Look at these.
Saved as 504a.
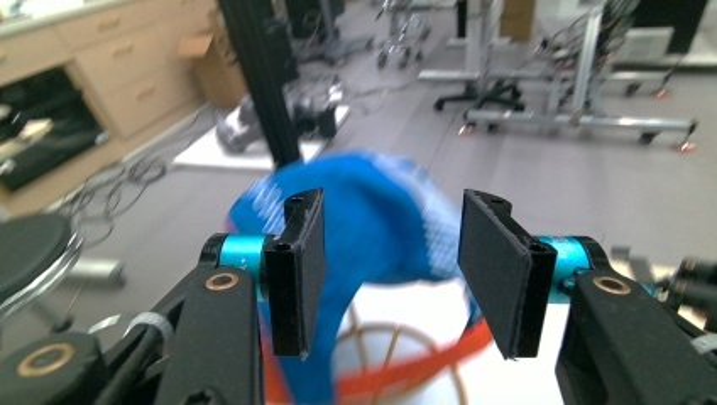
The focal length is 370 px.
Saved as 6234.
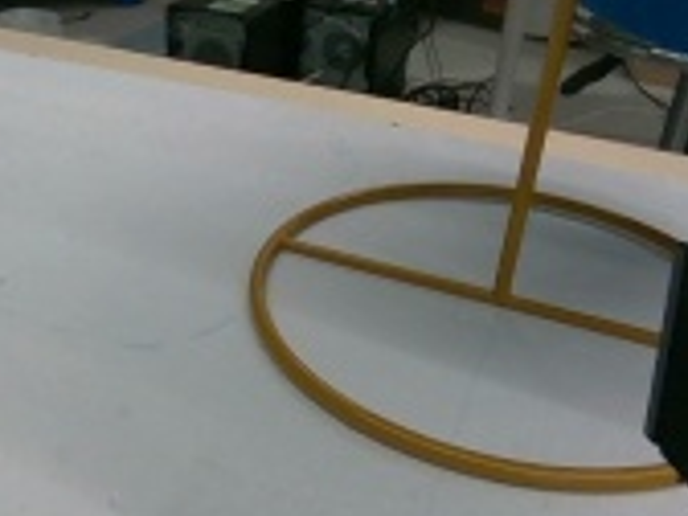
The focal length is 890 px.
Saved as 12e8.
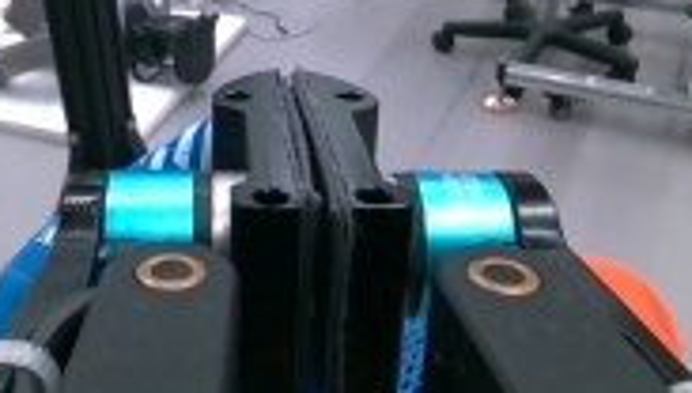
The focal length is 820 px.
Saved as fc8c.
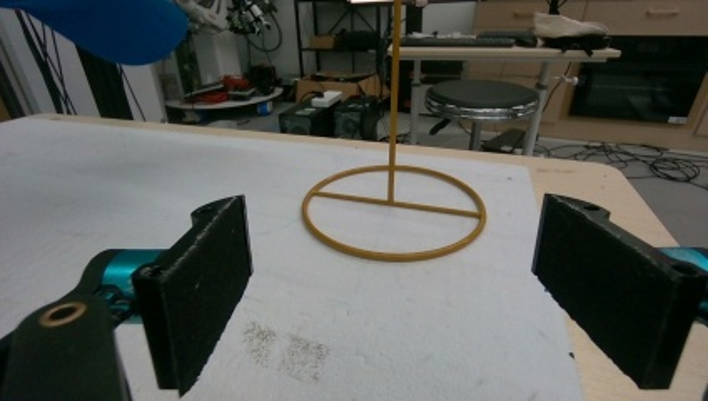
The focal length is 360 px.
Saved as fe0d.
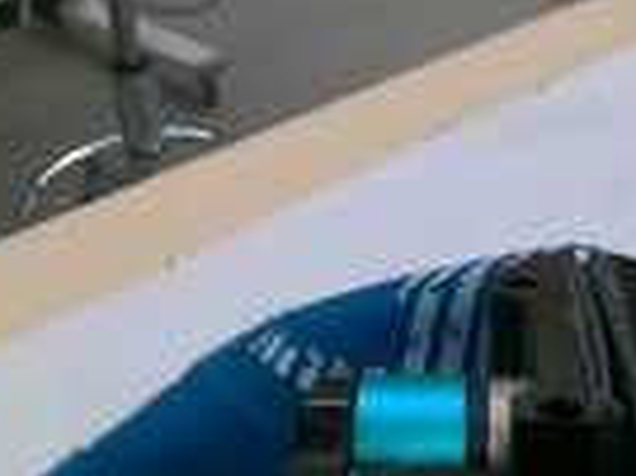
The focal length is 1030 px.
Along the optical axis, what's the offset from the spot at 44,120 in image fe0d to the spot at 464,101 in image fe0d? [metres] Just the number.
-1.291
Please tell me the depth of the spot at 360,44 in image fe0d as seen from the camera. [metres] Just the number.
1.963
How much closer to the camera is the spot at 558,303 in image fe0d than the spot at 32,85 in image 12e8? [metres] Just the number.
1.891
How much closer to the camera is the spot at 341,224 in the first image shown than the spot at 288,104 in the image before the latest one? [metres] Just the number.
3.007
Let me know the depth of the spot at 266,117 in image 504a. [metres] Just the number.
1.140
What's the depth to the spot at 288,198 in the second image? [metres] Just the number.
0.340
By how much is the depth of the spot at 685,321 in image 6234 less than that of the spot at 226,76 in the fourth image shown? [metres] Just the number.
2.810
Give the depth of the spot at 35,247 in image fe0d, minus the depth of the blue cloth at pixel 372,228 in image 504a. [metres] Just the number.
0.268
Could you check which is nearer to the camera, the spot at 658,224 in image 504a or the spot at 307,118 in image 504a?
spot at 658,224 in image 504a
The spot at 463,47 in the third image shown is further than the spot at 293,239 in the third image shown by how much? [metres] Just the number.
2.160
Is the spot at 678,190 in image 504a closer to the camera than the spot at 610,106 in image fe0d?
no
